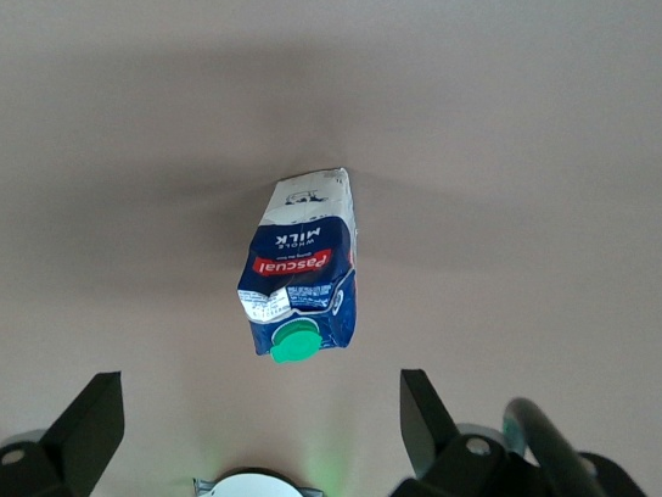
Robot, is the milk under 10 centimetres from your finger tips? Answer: No.
